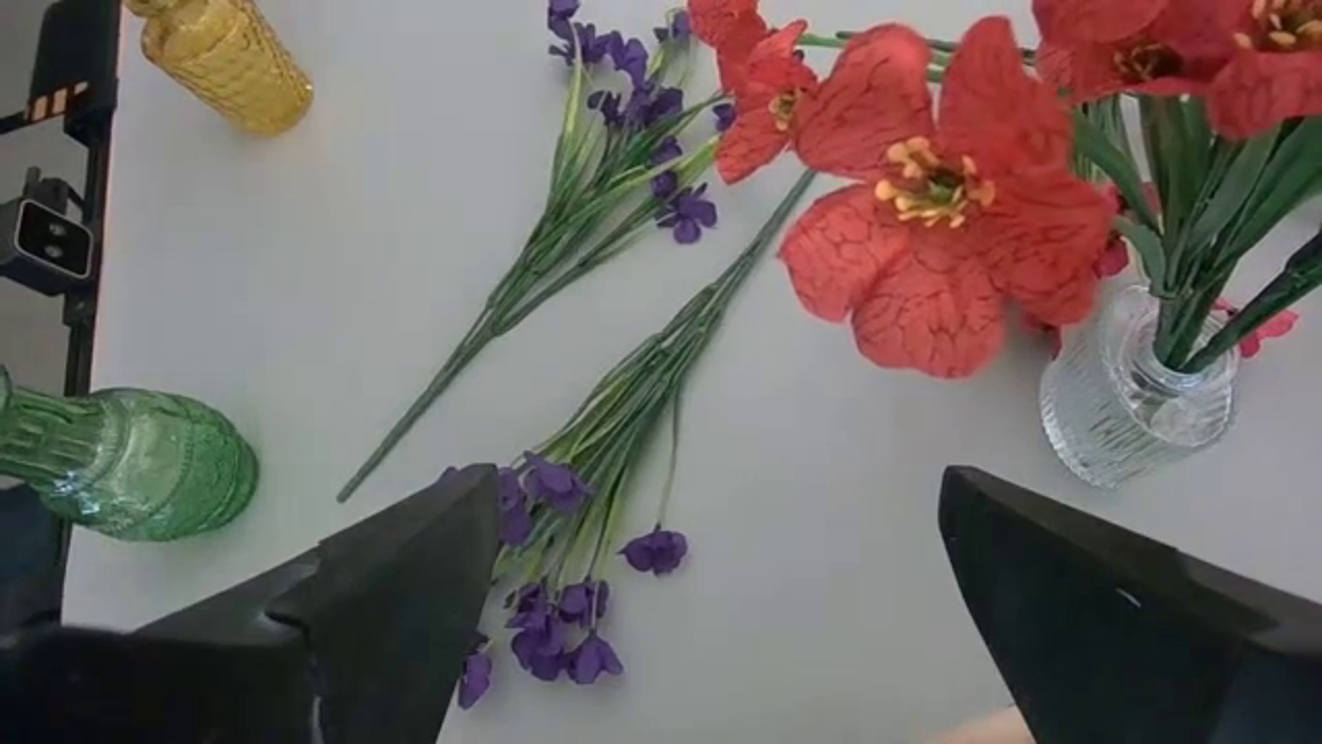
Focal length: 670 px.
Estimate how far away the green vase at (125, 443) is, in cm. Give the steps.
True size ≈ 6.8 cm
Opposite edges: (110, 534), (134, 390)
Size in pixels = √((134 − 110)² + (534 − 390)²) = 146 px
Distance = focal length × true size / size in pixels = 670 × 6.8 / 146 = 31.2 cm
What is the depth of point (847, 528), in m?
0.301
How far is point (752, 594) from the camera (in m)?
0.298
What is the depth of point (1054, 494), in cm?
29.0
